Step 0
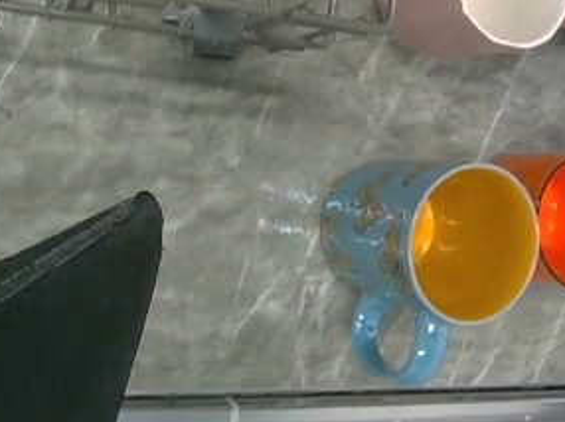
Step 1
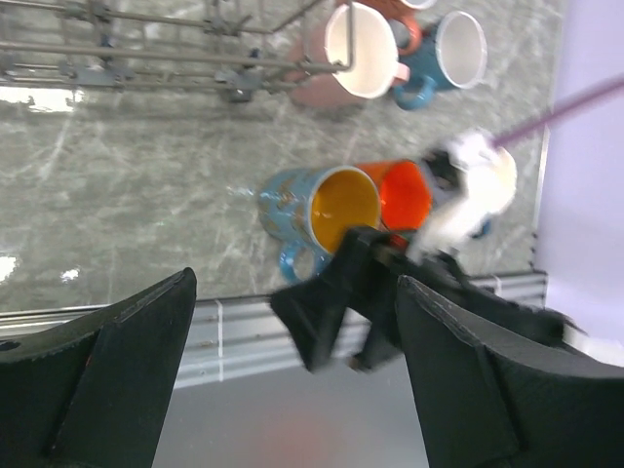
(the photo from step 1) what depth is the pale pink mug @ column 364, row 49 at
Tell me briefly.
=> Roughly 37.2 centimetres.
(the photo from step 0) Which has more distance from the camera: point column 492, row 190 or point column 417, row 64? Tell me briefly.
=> Point column 417, row 64 is further.
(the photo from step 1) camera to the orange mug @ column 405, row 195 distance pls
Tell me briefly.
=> The orange mug @ column 405, row 195 sits about 48.2 centimetres away.
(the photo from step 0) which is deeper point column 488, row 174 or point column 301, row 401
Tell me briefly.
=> Probably point column 301, row 401.
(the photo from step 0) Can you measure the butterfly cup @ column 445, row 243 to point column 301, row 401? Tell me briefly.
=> About 13.3 centimetres apart.
